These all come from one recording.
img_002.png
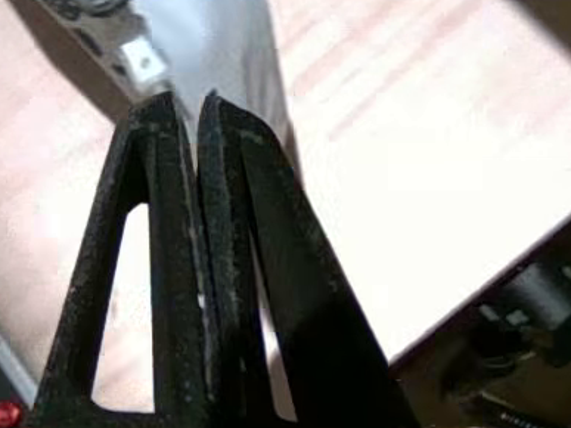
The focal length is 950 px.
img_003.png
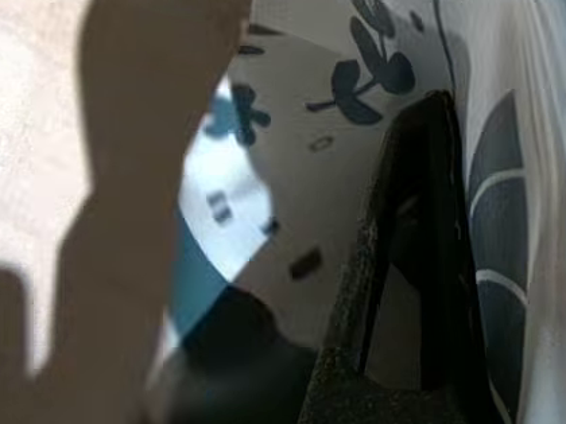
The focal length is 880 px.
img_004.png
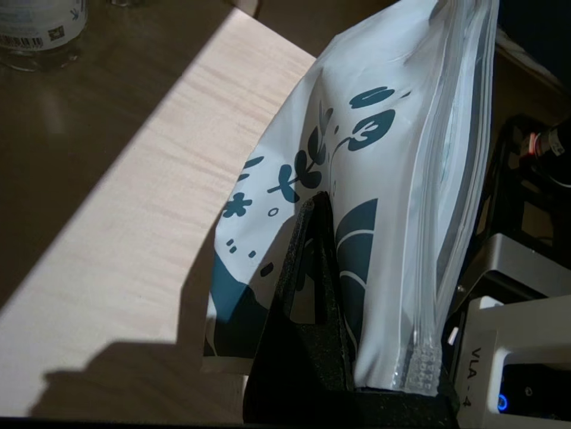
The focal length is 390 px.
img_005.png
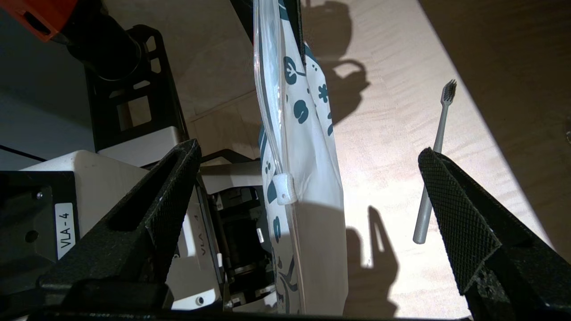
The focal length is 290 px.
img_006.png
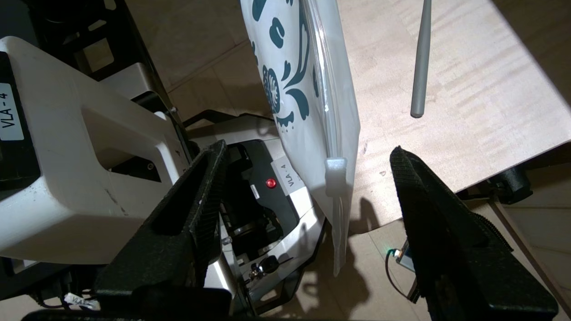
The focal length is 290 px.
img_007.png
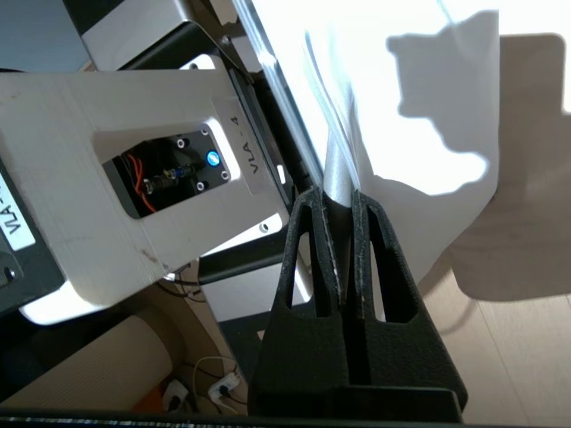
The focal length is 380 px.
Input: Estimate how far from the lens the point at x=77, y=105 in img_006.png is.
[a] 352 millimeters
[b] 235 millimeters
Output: [b] 235 millimeters
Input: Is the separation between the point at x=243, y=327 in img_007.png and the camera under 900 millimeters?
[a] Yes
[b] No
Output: [a] Yes
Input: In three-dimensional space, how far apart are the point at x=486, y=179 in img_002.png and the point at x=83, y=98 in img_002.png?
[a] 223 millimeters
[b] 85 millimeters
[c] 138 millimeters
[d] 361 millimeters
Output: [c] 138 millimeters
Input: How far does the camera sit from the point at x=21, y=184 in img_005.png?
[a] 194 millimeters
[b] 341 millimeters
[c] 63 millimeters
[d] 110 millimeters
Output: [a] 194 millimeters
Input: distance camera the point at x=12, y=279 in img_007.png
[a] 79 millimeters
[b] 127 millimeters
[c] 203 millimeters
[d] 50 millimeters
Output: [c] 203 millimeters
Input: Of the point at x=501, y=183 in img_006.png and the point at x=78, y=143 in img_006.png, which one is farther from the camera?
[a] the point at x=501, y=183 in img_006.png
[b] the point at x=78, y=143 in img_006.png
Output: [a] the point at x=501, y=183 in img_006.png
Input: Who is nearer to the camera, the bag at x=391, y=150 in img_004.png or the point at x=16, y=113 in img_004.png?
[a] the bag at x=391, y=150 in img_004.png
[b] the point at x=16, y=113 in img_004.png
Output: [a] the bag at x=391, y=150 in img_004.png
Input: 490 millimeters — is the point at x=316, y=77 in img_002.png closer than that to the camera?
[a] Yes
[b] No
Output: [a] Yes
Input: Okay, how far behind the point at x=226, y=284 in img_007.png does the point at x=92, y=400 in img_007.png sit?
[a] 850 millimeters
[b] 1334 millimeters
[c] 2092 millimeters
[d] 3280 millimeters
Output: [a] 850 millimeters
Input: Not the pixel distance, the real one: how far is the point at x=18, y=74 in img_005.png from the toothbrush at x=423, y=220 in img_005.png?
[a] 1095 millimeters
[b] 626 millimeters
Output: [a] 1095 millimeters
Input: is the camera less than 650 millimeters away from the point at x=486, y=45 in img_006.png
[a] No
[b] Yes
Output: [b] Yes
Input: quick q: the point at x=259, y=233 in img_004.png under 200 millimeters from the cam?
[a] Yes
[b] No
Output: [a] Yes
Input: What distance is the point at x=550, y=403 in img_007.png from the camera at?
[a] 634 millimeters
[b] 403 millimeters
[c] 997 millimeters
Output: [c] 997 millimeters
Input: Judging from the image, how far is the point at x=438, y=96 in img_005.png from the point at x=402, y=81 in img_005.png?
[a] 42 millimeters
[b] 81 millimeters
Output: [a] 42 millimeters
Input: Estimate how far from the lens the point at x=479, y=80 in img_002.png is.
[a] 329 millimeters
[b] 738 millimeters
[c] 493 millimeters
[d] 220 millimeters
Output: [a] 329 millimeters
